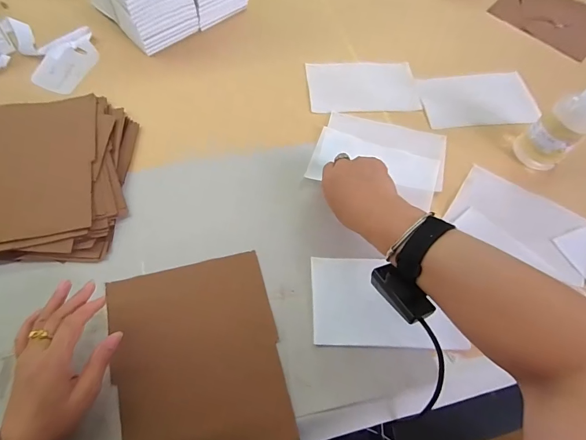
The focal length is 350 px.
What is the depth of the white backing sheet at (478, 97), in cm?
55.5
